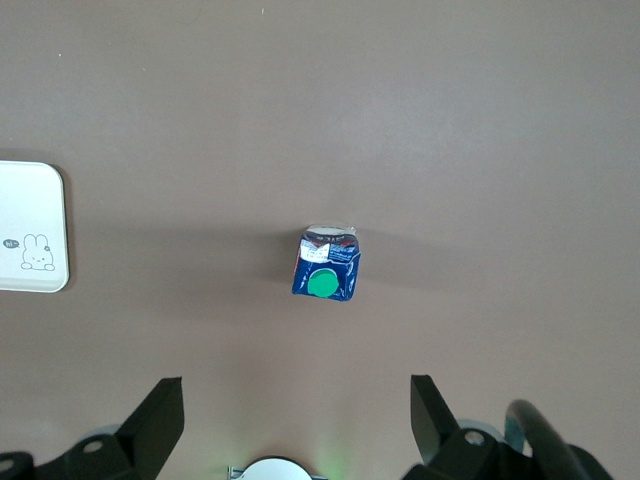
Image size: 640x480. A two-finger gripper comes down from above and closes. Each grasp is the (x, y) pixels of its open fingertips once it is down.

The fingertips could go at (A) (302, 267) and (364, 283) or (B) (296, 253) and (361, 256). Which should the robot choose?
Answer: B

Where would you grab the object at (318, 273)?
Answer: [[295, 260], [359, 271]]

